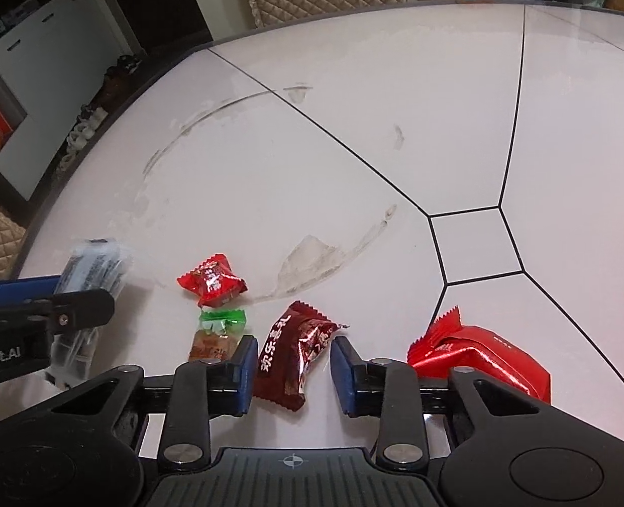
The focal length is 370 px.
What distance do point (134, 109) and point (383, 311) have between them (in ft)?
1.22

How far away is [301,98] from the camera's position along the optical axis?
30.6 cm

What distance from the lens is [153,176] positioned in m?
0.29

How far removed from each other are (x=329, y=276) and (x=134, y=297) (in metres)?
0.13

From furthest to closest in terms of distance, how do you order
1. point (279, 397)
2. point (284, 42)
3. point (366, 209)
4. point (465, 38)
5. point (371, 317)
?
point (284, 42) → point (465, 38) → point (366, 209) → point (371, 317) → point (279, 397)

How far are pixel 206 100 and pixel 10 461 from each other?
0.36 metres

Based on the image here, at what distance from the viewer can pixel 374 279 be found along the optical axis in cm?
19.5

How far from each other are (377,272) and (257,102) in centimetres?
20.8

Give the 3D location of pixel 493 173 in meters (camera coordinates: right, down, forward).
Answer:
(0.116, -0.051, 0.218)

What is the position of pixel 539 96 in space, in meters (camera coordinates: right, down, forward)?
(0.192, -0.130, 0.252)

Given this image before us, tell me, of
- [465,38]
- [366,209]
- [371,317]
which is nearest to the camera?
[371,317]

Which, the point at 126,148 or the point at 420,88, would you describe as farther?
the point at 126,148

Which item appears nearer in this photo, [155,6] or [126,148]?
[126,148]

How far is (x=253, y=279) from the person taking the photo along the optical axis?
0.693 feet

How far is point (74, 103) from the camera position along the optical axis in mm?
1929

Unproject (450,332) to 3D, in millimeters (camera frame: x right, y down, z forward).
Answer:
(57, 32, 143)

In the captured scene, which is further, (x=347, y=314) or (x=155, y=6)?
(x=155, y=6)

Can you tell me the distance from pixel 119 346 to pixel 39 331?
0.332ft

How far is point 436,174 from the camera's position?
226 mm

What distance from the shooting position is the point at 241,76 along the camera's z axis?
0.36 meters

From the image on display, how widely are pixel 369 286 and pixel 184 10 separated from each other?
9.639 ft

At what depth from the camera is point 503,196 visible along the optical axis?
0.21 metres

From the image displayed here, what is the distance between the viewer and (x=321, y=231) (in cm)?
22.0
